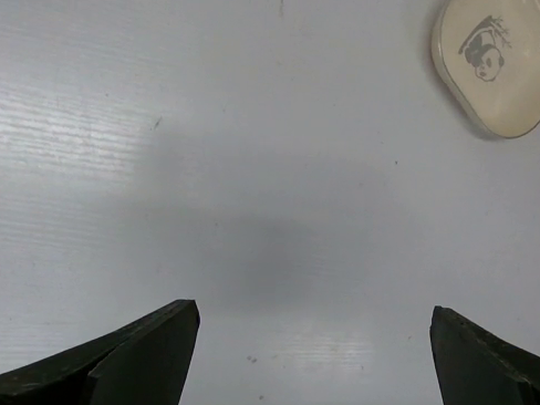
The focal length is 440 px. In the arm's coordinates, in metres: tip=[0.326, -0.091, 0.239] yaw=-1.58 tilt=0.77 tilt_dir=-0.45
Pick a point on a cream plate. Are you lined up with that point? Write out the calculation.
Cream plate: pixel (507, 50)
Spot straight below the gripper: (215, 233)
Offset right in the image: about 0.280 m
Offset up in the image: about 0.169 m
Image right, in the arm's axes = (cos(yaw), sin(yaw)) = (cos(-1.58), sin(-1.58)) = (-0.009, -1.000)
Image up, in the arm's axes = (-sin(yaw), cos(yaw)) = (1.000, -0.009)
Move = offset right * image right + offset up * image up = 0.280 * (-0.009, -1.000) + 0.169 * (1.000, -0.009) = (0.166, -0.282) m
Goal = tip + move = (0.326, -0.091) + (0.166, -0.282) = (0.492, -0.373) m
Distance to move = sqrt(0.166^2 + (-0.282)^2) = 0.327 m
Lined up (within 0.02 m)? 0.327 >= 0.02, so no
